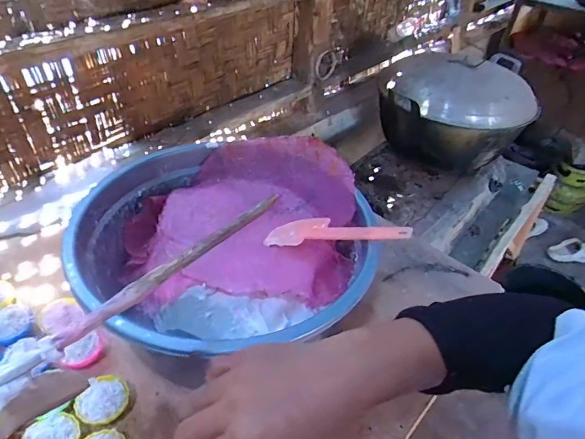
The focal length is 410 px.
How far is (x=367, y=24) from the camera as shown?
1436 millimetres

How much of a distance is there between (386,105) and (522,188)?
56.3 centimetres

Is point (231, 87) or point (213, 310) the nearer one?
point (213, 310)

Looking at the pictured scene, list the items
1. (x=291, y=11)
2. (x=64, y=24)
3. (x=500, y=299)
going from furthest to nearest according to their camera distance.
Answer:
(x=291, y=11)
(x=64, y=24)
(x=500, y=299)

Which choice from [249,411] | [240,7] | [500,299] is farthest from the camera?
[240,7]

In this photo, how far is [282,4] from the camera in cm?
108.6

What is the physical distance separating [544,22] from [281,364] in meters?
2.030

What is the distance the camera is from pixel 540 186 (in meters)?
1.334

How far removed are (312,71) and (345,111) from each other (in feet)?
0.691

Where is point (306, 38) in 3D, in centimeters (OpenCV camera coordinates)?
(3.9, -51.8, 118.3)

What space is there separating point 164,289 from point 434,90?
2.819 ft

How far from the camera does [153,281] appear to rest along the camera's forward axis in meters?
0.275

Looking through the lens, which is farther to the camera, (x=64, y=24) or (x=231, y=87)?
(x=231, y=87)

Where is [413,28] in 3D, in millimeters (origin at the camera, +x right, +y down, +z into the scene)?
(455, -719, 1562)

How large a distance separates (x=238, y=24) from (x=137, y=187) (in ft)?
2.045

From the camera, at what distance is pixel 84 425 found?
19.69 inches

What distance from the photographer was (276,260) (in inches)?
23.41

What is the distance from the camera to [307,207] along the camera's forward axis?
701 mm

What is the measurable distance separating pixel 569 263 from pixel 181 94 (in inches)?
65.64

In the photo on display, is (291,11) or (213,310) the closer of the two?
(213,310)

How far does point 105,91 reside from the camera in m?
0.914

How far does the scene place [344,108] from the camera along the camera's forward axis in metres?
1.409

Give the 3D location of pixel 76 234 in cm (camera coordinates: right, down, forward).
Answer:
(-27.6, 1.9, 53.1)
